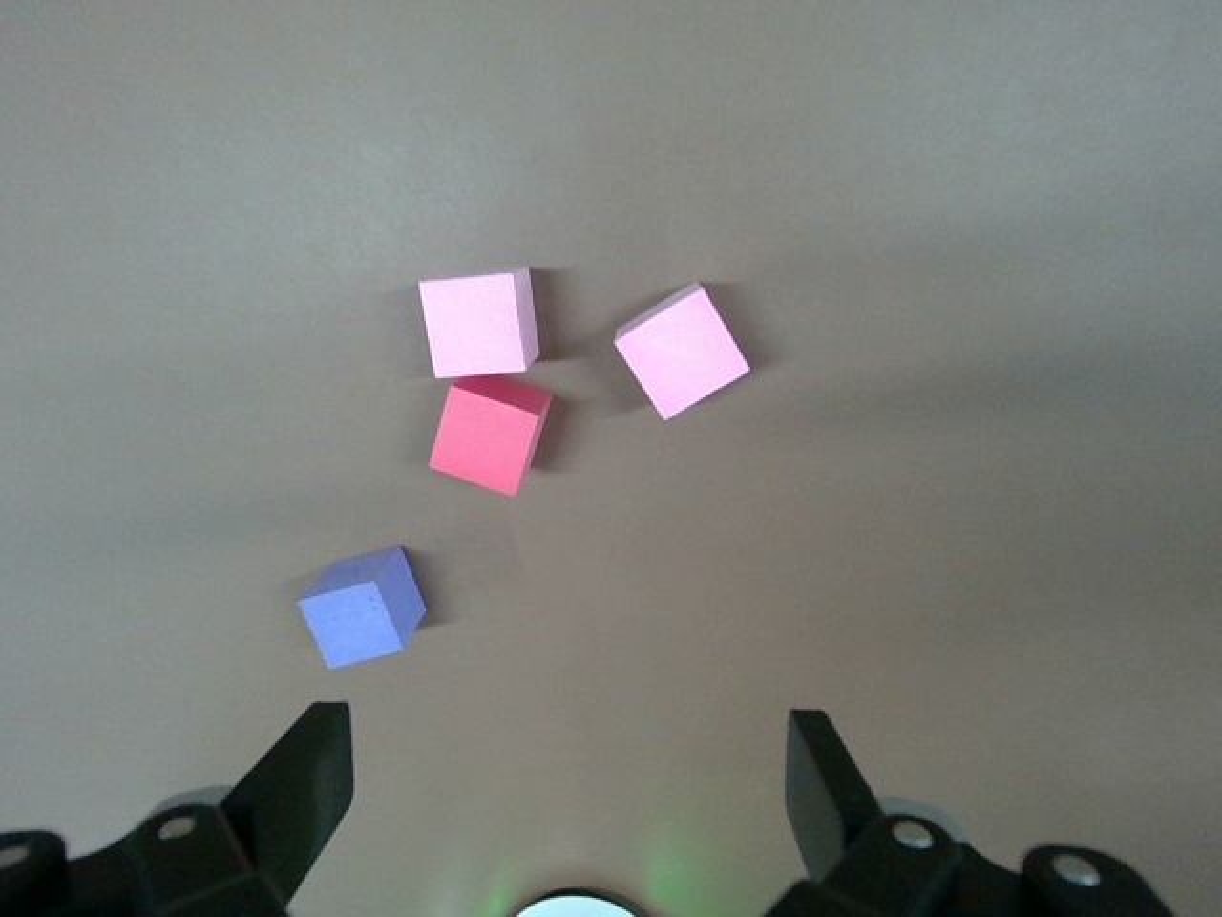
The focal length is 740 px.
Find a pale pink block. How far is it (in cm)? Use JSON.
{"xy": [482, 329], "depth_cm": 45.7}
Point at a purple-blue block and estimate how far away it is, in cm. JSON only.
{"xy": [363, 610], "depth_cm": 52.7}
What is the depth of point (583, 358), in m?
0.52
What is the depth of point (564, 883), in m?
0.68
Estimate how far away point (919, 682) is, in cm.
59.0
